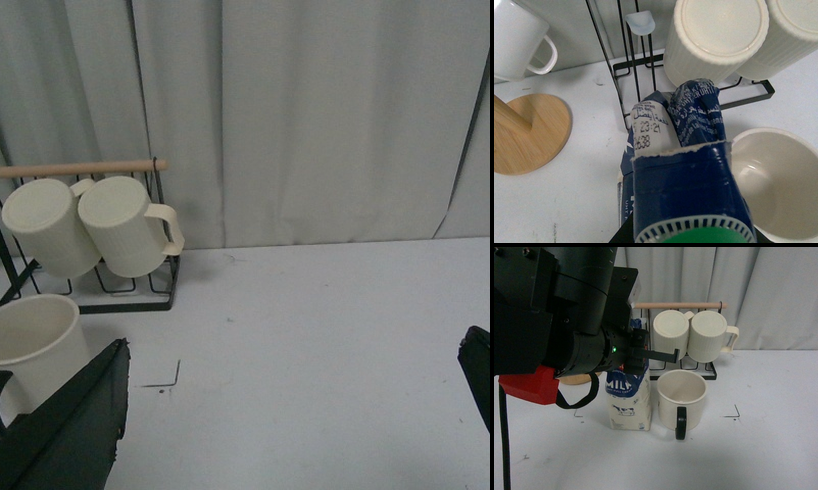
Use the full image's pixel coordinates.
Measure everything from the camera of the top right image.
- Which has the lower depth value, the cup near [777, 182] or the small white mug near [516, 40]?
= small white mug
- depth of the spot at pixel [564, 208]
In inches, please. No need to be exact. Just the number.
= 9
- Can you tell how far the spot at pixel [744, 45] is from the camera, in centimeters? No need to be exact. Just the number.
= 15
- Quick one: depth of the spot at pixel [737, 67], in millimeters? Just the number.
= 167
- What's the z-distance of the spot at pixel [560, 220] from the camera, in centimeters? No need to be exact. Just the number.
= 23
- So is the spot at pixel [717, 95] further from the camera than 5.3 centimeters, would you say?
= Yep
